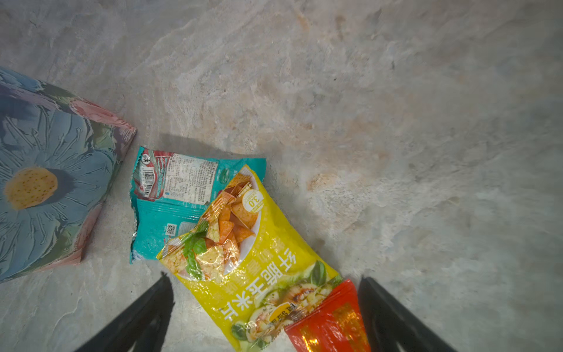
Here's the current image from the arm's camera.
[request] which direction does the teal packet at (176, 182) need to be dragged to reach the red-orange packet at (331, 330), right or left?
[reply] right
[request] With the yellow snack packet at (257, 277) as the fixed target, is the teal packet at (176, 182) moved down or up in the image?
[reply] down
[request] If the robot picked up the red-orange packet at (331, 330) and carried it over to the yellow snack packet at (257, 277), would it move up or down in the image?
[reply] up
